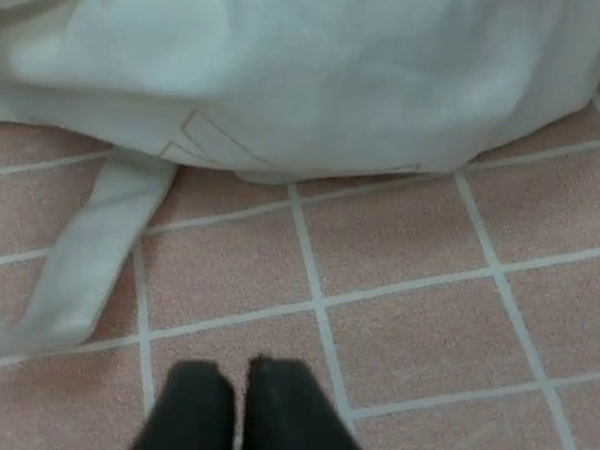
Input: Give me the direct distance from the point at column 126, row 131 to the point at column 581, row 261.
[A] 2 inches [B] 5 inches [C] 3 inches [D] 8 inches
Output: B
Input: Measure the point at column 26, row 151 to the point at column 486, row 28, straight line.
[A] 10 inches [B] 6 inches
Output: B
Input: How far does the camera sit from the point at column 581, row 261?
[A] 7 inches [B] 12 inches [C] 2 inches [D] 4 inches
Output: B
